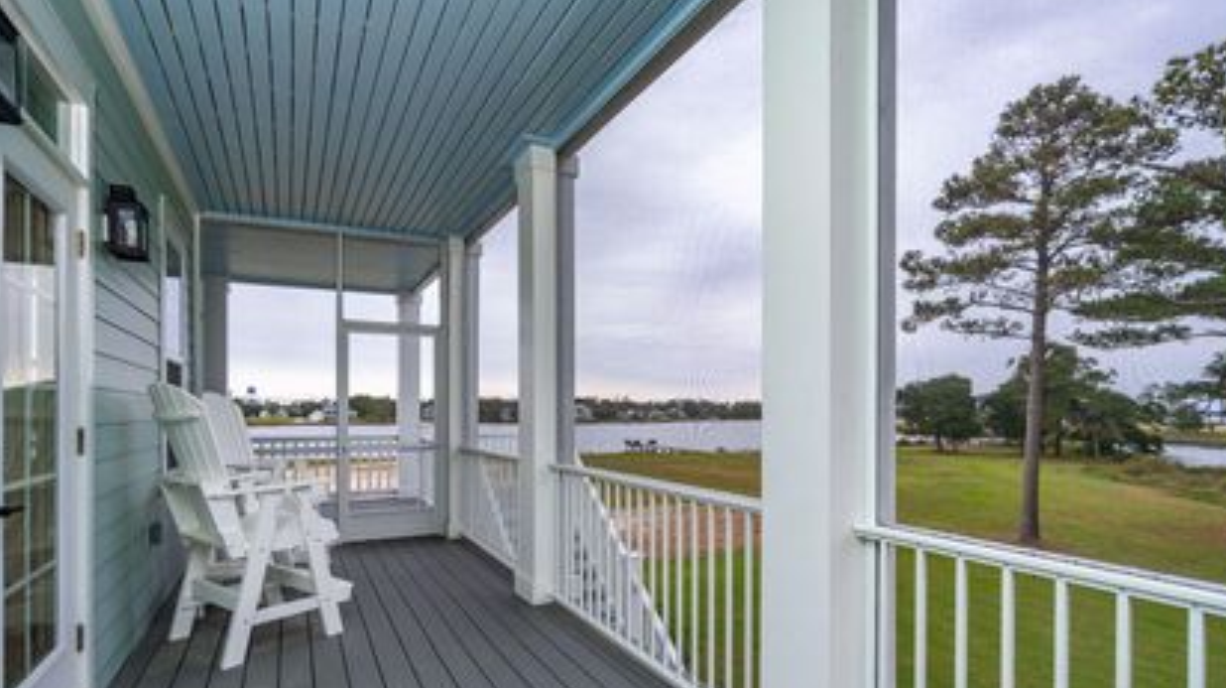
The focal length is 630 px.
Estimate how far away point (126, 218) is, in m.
2.651
